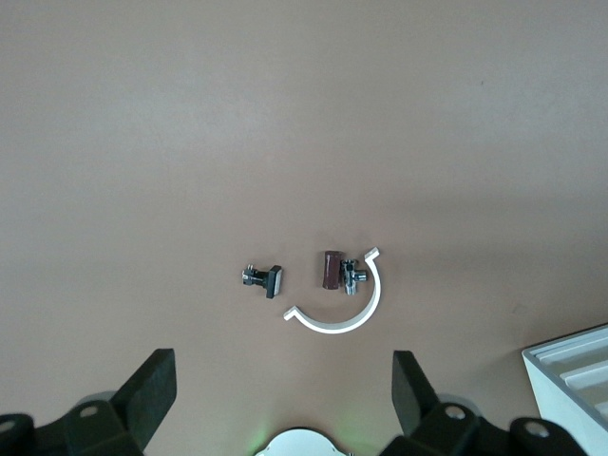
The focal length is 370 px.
> Give me the direct distance from the point at (3, 209) to the point at (540, 130). Use cm. Format: JSON
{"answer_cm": 90.6}
> Estimate the real-world distance between the point at (413, 393) and the point at (48, 416). Use cm. Format: JSON
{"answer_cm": 86.7}
> Compute the depth of the point at (48, 416) in camera coordinates. Use cm. Format: JSON
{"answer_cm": 71.9}
> Which sits closer to the camera, the point at (420, 61) or the point at (475, 338), in this frame? Format: JSON
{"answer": "point at (420, 61)"}
> I wonder if the point at (540, 130) is further away from the camera than the point at (413, 393). Format: JSON
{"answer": true}
